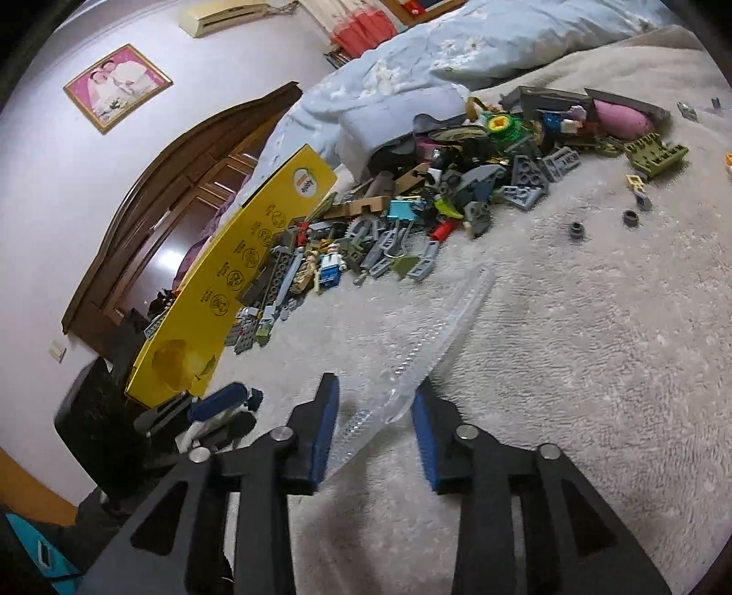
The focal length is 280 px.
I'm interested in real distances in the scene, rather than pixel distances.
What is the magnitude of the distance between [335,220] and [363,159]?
0.207 feet

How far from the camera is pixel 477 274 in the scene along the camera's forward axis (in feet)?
0.40

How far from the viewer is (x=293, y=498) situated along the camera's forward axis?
0.370 ft

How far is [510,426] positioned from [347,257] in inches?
6.69

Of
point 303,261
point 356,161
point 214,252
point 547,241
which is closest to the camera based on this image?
point 547,241

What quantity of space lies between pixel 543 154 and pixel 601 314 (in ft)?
0.39

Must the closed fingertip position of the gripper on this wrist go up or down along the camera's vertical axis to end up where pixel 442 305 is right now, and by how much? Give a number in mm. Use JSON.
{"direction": "up", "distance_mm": 37}

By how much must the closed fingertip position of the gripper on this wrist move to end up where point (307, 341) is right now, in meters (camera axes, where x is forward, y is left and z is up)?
(0.061, 0.047, 0.012)

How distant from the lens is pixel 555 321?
0.09 meters

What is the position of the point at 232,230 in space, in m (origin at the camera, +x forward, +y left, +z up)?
(0.331, 0.188, 0.101)

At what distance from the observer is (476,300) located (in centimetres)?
11.5

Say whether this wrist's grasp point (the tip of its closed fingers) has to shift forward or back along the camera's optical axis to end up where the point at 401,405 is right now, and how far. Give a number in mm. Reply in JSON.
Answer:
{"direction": "back", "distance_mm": 20}

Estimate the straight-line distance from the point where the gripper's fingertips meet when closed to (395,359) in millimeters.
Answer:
15

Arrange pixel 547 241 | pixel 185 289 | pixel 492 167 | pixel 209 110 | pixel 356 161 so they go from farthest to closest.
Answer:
pixel 209 110
pixel 185 289
pixel 356 161
pixel 492 167
pixel 547 241

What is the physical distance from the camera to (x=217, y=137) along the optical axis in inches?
47.08

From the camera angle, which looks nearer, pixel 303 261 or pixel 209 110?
pixel 303 261

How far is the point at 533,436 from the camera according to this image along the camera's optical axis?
0.227 feet

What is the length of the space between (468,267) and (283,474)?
117 mm

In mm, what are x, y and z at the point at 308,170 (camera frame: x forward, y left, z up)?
(442, 114, 238)

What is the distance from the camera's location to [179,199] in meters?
1.07

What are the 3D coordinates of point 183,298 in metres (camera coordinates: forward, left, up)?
(0.276, 0.224, 0.010)

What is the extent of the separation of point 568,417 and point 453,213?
12.2 cm

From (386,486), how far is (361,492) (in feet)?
0.04

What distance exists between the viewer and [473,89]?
321 millimetres

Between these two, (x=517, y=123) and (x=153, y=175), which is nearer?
(x=517, y=123)

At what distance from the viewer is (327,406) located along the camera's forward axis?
0.10 meters

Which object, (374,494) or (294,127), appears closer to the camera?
(374,494)
